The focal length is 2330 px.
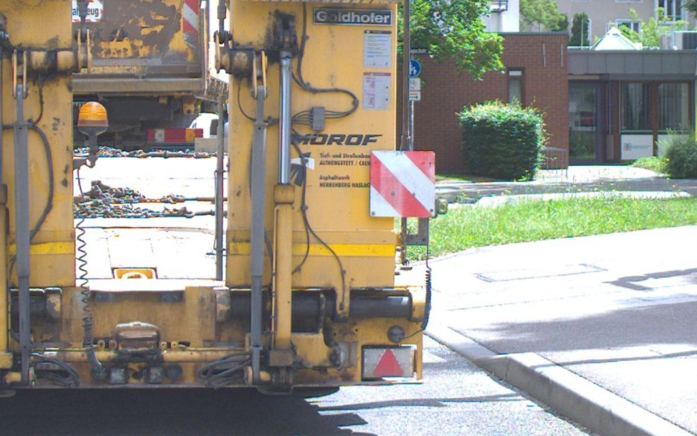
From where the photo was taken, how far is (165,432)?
35.4 feet

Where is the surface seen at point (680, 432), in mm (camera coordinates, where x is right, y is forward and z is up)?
(1396, 9934, -894)

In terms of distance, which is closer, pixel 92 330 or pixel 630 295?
pixel 92 330

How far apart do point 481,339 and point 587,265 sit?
477 centimetres

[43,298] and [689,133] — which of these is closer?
[43,298]

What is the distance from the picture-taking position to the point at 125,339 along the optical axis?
10050mm

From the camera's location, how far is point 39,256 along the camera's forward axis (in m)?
9.63

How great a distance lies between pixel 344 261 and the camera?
32.5 feet

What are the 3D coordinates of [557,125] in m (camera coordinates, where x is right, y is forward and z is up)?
(5.13, 57.37, 2.27)

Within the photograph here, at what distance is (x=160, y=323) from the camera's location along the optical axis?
10059 millimetres

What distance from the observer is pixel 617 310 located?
15.7 meters

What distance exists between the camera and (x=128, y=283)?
10148 millimetres

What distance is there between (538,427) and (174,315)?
1.98 m

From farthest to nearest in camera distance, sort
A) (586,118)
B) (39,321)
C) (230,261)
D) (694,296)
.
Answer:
1. (586,118)
2. (694,296)
3. (230,261)
4. (39,321)

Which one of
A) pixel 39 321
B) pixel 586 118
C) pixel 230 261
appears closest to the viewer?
pixel 39 321

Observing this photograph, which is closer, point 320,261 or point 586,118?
point 320,261

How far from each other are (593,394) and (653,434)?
4.09 feet

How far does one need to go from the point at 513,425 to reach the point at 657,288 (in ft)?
18.9

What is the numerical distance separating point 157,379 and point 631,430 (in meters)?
2.06

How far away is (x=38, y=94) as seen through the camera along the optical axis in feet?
31.4

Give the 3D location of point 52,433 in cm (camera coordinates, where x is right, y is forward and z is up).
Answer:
(-137, 1080, -99)

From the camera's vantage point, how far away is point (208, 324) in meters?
10.1

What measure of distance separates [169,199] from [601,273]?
488 centimetres
